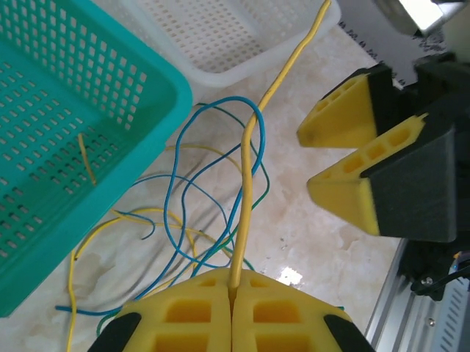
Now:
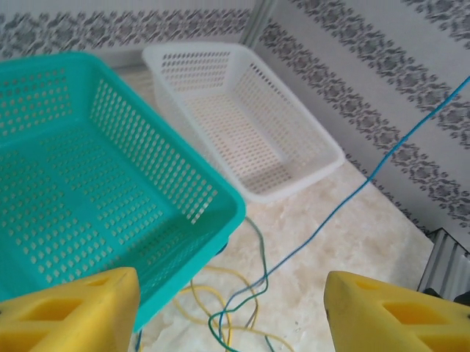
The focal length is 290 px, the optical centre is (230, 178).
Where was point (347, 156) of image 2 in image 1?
[341, 24]
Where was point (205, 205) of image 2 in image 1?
[136, 99]
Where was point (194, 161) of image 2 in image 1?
[99, 26]
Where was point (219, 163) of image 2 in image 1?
[142, 27]
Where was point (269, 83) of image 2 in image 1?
out of view
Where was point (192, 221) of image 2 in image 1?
[126, 127]
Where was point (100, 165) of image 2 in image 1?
out of view
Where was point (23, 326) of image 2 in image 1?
on the gripper
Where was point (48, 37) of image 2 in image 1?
out of view
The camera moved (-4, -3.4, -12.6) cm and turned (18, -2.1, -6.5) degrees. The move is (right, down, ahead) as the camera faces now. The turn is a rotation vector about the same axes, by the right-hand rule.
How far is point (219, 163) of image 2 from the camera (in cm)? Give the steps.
In image 1: (142, 27)
Lens distortion: small
With the camera's turn undone = (142, 27) rotated by (-18, 2.1, 6.5) degrees = (173, 123)
Disparity in x = 173 - 219 = -46 px
Pixels from centre = 173 - 230 = -57 px
Depth = (focal length · move right - pixels from centre · move ahead) / disparity = (290 · (-4) - (-57) · (-12.6)) / (-46) = (-1160 - 718.2) / (-46) = -1878.2 / (-46) = 40.8 cm
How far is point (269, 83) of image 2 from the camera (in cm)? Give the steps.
In image 1: out of view, so can't triangulate
Estimated depth ≈ 61.2 cm
